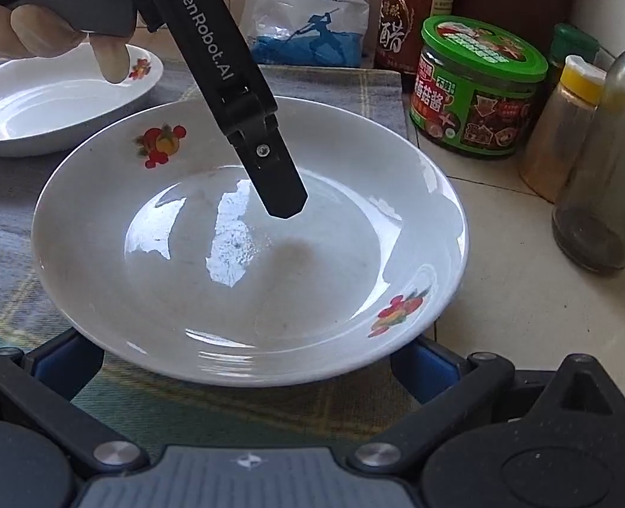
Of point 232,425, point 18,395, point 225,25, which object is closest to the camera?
point 18,395

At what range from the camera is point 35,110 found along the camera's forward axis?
298 mm

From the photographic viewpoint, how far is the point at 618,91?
7.60 inches

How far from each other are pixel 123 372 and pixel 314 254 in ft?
0.299

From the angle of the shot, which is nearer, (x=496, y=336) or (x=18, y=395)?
(x=18, y=395)

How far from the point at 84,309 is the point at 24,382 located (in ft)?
0.183

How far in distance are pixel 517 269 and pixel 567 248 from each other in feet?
0.151

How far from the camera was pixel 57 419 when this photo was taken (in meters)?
0.060

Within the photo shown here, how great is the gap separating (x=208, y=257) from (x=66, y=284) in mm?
60

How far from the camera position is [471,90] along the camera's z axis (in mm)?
284

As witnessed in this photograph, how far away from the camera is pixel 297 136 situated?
0.218 meters

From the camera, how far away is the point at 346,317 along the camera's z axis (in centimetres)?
15.8

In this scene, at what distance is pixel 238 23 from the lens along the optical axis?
45.8cm

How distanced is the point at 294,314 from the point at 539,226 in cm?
19.8

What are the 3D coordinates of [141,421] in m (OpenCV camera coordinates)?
(-0.062, 0.065, 0.150)

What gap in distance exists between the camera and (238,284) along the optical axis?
0.542 feet

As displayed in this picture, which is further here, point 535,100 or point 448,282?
point 535,100

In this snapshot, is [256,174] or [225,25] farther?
[256,174]

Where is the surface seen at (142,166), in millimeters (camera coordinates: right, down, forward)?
(-79, -40, 192)

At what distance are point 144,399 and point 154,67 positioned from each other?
266 millimetres

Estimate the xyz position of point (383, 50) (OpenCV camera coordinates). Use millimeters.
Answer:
(71, -187, 380)

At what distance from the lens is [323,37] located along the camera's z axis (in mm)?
367

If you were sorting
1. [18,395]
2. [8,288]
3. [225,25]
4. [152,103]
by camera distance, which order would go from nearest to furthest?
1. [18,395]
2. [225,25]
3. [8,288]
4. [152,103]
